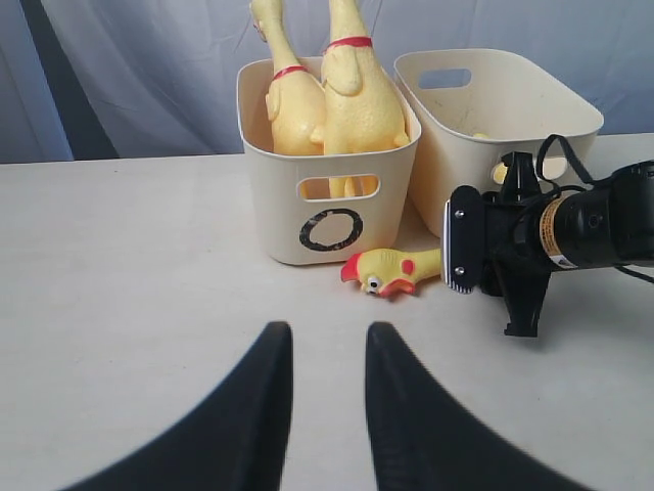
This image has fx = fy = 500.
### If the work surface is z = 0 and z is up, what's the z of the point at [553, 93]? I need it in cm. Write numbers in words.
Thirteen centimetres

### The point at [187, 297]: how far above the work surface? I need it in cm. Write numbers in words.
Zero centimetres

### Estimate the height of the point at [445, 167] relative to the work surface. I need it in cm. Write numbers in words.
Ten centimetres

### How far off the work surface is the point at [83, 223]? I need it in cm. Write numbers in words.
Zero centimetres

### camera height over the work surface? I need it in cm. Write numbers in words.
Thirty-seven centimetres

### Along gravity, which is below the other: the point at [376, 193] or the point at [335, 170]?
The point at [376, 193]

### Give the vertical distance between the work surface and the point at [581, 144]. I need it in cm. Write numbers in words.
Thirteen centimetres

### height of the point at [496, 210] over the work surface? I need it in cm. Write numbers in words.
Fourteen centimetres

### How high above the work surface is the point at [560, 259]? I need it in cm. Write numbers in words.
Fourteen centimetres

